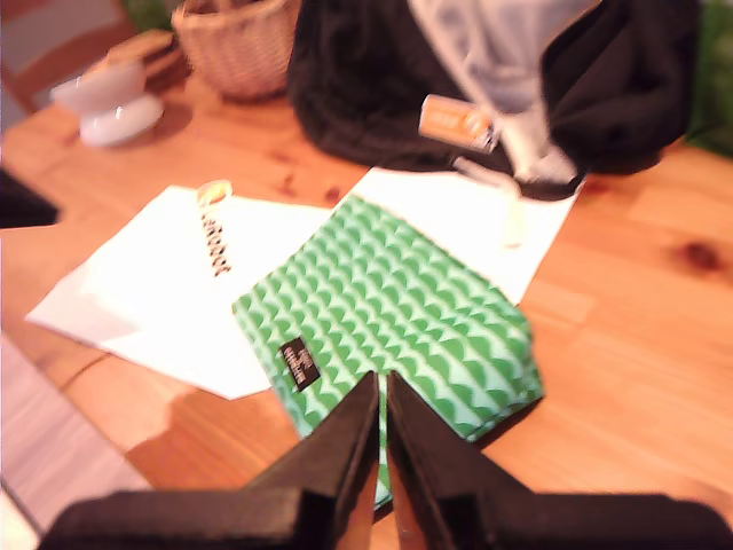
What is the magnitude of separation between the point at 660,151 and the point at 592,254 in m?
0.145

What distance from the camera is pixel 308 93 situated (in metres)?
0.605

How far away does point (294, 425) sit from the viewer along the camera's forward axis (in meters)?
0.320

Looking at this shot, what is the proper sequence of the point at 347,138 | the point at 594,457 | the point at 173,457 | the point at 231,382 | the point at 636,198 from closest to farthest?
the point at 594,457 < the point at 173,457 < the point at 231,382 < the point at 636,198 < the point at 347,138

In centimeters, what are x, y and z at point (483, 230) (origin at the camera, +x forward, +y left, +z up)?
(43.8, -9.3, 4.0)

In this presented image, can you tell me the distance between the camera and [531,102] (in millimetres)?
503

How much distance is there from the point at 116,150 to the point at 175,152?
0.112 metres

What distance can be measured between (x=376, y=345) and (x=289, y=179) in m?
0.300

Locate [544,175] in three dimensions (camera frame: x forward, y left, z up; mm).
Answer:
(446, -146, 88)

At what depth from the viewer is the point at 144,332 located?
44.3 cm

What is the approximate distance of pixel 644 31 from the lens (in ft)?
1.370

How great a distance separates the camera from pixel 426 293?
13.53 inches

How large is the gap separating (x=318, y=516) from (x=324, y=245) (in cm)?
35.5

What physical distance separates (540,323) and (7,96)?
1.066 meters

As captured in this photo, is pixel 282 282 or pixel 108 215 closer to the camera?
pixel 282 282

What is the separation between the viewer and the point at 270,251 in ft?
1.589

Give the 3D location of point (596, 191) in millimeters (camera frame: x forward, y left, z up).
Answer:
(441, -188, 73)

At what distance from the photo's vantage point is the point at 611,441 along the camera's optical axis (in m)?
0.292

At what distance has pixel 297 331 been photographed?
1.221ft

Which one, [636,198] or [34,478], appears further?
[636,198]

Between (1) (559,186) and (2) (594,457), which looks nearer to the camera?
(2) (594,457)

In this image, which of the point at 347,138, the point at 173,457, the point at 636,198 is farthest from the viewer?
the point at 347,138

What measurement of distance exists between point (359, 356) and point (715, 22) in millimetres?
359
